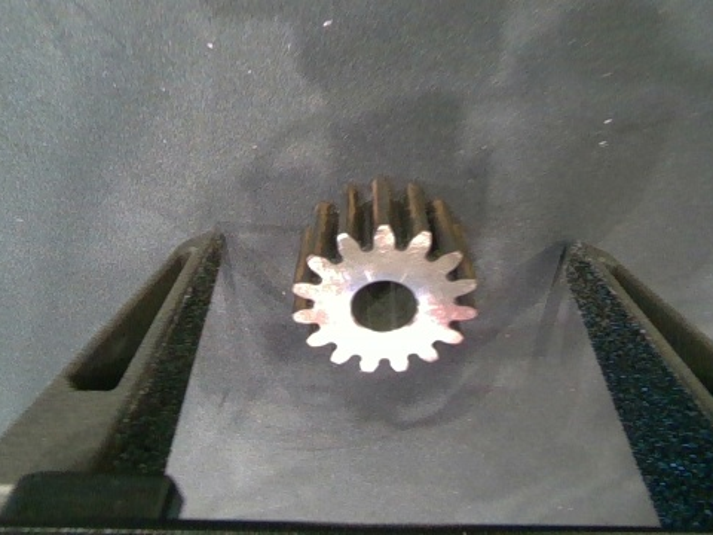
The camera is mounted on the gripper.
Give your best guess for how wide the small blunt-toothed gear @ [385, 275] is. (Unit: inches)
1.6 inches
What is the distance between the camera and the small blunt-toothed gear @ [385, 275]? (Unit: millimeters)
103 millimeters
